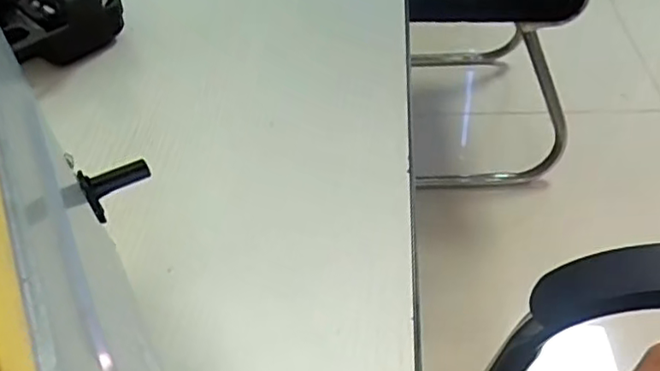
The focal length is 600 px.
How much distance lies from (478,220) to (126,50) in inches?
43.34

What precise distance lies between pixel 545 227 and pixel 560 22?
561 mm

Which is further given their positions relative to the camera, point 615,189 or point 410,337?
point 615,189

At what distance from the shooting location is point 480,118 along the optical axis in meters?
1.592

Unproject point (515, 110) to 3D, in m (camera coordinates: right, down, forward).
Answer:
(0.479, -0.193, 1.546)

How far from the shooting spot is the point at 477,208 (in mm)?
1399

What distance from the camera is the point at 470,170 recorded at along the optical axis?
69.65 inches

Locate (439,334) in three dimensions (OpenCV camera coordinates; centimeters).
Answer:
(28.0, 38.3, 153.5)

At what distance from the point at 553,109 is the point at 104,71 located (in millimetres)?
1146

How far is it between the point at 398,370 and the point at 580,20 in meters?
1.070

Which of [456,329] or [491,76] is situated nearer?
[456,329]

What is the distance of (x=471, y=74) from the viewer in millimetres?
1813

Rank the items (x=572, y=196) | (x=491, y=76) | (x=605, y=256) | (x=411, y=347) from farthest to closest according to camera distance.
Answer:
(x=491, y=76) → (x=572, y=196) → (x=605, y=256) → (x=411, y=347)

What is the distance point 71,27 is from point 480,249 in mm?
1213

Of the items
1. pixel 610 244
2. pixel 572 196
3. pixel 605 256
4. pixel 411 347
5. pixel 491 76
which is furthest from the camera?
pixel 491 76

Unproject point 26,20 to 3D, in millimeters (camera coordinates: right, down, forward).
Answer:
(-239, -131, 472)

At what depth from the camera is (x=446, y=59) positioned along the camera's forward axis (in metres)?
1.768

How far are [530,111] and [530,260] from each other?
0.380 meters

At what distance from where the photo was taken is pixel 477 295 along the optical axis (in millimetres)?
1514

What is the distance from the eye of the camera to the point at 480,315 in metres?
1.526

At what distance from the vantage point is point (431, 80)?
1.881 metres

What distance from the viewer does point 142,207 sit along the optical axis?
1.092 feet

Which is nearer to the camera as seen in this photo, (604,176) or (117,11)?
(117,11)
